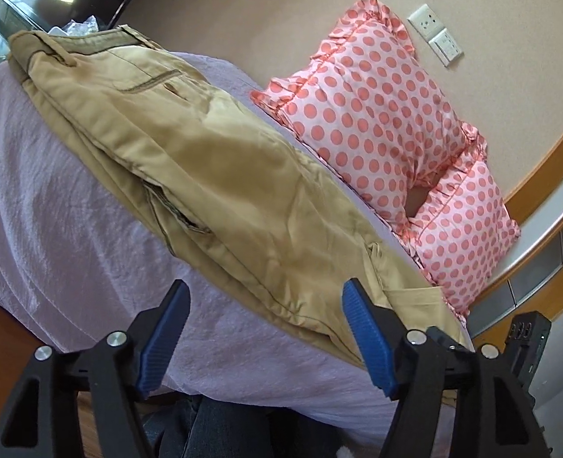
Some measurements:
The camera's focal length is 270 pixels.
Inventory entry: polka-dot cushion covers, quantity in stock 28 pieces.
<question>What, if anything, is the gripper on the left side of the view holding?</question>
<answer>The gripper on the left is not holding anything.</answer>
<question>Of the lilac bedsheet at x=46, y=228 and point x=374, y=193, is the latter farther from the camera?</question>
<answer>Yep</answer>
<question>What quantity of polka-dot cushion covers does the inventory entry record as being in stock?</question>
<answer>The inventory entry records 28 pieces in stock.</answer>
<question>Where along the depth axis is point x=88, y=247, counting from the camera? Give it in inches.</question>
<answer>About 5.7 inches from the camera.</answer>
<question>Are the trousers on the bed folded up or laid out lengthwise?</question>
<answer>Laid out lengthwise</answer>
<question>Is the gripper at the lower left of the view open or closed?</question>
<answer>The gripper at the lower left is open.</answer>
